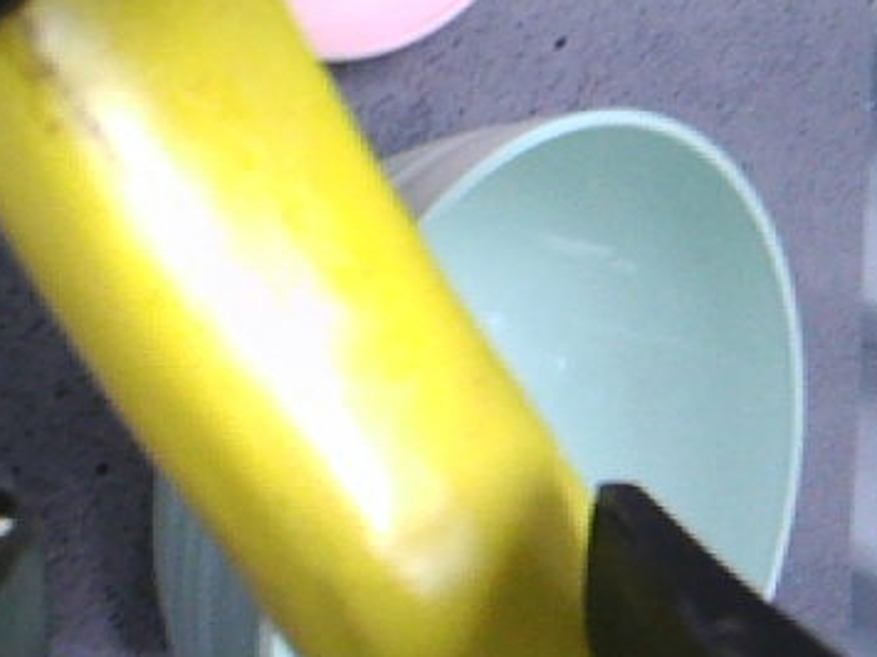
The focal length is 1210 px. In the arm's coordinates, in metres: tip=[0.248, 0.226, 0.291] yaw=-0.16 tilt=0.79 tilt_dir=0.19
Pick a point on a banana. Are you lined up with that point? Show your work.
Banana: at (176, 171)
Going straight down, the gripper lands at: (253, 540)
Gap right in the image ~ -0.004 m
Gap up in the image ~ 0.039 m
Image right, in the arm's axes = (cos(yaw), sin(yaw)) = (cos(-0.16), sin(-0.16)) = (0.987, -0.159)
Image up, in the arm's axes = (-sin(yaw), cos(yaw)) = (0.159, 0.987)
Move = gap right * image right + gap up * image up = -0.004 * (0.987, -0.159) + 0.039 * (0.159, 0.987) = (0.002, 0.039) m
Target = tip + move = (0.248, 0.226) + (0.002, 0.039) = (0.250, 0.265) m
Distance to move = sqrt(0.002**2 + 0.039**2) = 0.039 m
Lined up (within 0.02 m)? 0.039 >= 0.02, so no
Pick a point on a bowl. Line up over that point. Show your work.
Bowl: at (604, 243)
Going straight down, the gripper lands at: (253, 540)
Gap right in the image ~ 0.216 m
Gap up in the image ~ 0.003 m
Image right, in the arm's axes = (cos(yaw), sin(yaw)) = (cos(-0.16), sin(-0.16)) = (0.987, -0.159)
Image up, in the arm's axes = (-sin(yaw), cos(yaw)) = (0.159, 0.987)
Move = gap right * image right + gap up * image up = 0.216 * (0.987, -0.159) + 0.003 * (0.159, 0.987) = (0.214, -0.031) m
Target = tip + move = (0.248, 0.226) + (0.214, -0.031) = (0.462, 0.195) m
Distance to move = sqrt(0.214**2 + (-0.031)**2) = 0.216 m
Lined up to begin with (within 0.02 m)? 0.216 >= 0.02, so no
